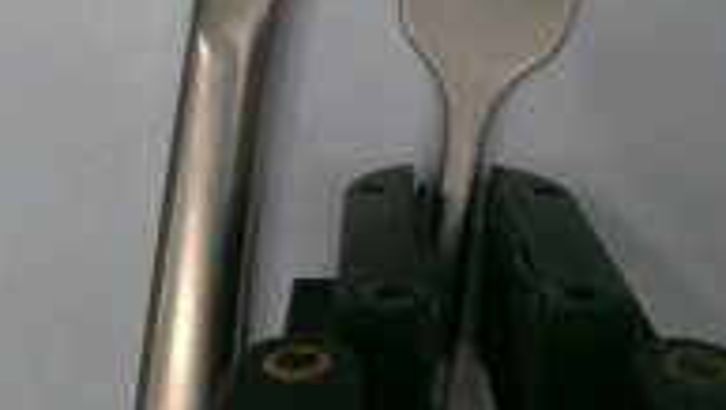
Checking: how far is the spot at pixel x=517, y=216 from my camera right now, in inches? Just the number.
3.2
How much more distant than the spot at pixel x=366, y=246 is the spot at pixel x=630, y=250, in inches? Just the number.
1.2
What's the depth of the spot at pixel x=426, y=171 in this frame, in inches? Just the number.
4.0
How far does the camera sit from the spot at pixel x=709, y=114, in inches? Just the number.
4.2
Guess how far the spot at pixel x=227, y=178 is from the lens. Use inches. Just the number.
4.1
Distance between the spot at pixel x=630, y=250 and the spot at pixel x=426, y=171 please
Use inches. Just the number.
1.2
Checking: how far is the spot at pixel x=129, y=77 from my camera right now, in inches? Just the number.
4.2
